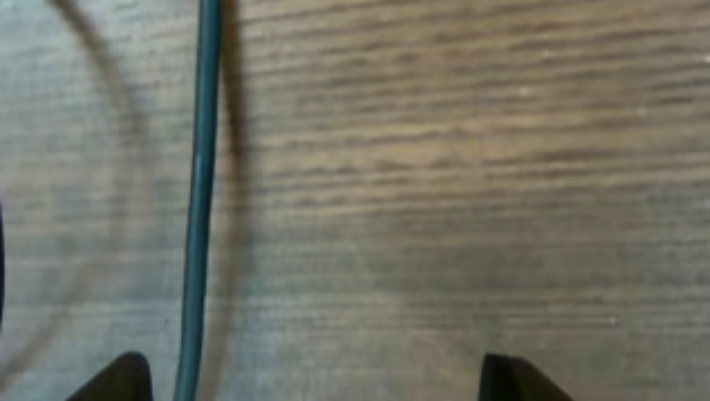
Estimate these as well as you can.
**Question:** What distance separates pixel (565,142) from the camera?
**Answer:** 0.125 meters.

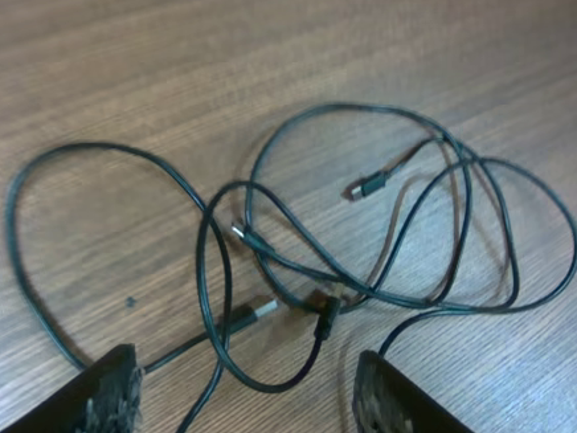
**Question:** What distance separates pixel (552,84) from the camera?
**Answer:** 0.347 meters.

